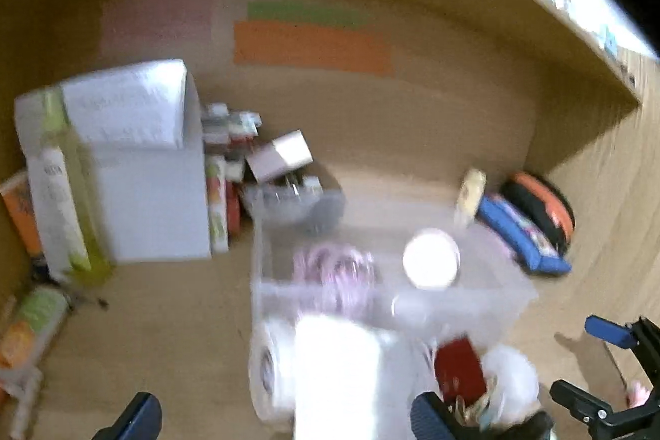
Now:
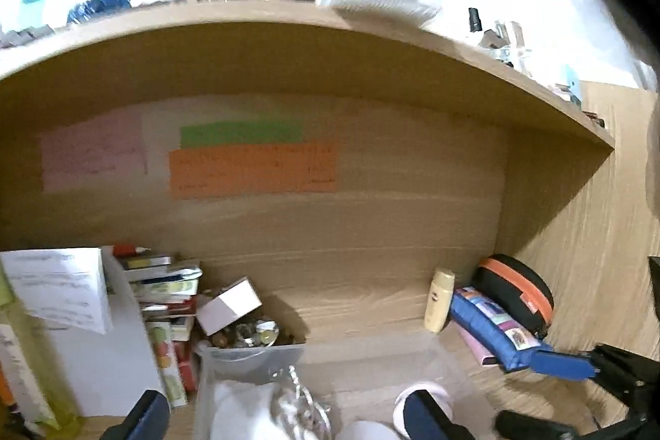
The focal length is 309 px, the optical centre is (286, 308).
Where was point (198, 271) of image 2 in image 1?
[258, 118]
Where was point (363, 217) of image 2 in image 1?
[409, 105]
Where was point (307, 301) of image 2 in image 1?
[350, 174]
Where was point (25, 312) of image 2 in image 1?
[79, 142]
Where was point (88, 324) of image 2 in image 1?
[154, 140]
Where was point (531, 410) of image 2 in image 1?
[549, 312]
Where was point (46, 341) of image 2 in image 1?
[93, 180]
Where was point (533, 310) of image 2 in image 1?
[556, 225]
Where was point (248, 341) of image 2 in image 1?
[297, 191]
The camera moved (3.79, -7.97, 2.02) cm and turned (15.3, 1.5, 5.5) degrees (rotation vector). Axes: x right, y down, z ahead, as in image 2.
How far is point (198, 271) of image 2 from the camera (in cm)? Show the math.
In image 1: (258, 118)
Lens distortion: too large to triangulate
Depth by eye: about 32.1 cm
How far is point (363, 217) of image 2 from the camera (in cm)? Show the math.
In image 1: (409, 105)
Lens distortion: too large to triangulate
Depth by eye: about 39.8 cm
